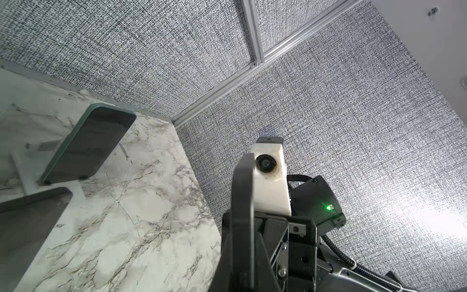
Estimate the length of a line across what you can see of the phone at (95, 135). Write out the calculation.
Real size ≈ 14.5 cm
Edge pixels: (61, 181), (116, 107)
Size in pixels = √((116 − 61)² + (181 − 107)²) = 92 px
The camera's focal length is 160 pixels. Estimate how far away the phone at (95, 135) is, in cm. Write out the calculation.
Distance = focal length × real size ÷ size in pixels = 160 × 14.5 ÷ 92 = 25.2 cm
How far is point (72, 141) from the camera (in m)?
0.225
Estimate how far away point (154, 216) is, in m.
0.422
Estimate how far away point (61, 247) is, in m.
0.249
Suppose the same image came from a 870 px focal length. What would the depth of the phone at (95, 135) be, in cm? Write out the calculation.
Distance = focal length × real size ÷ size in pixels = 870 × 14.5 ÷ 92 = 137.1 cm
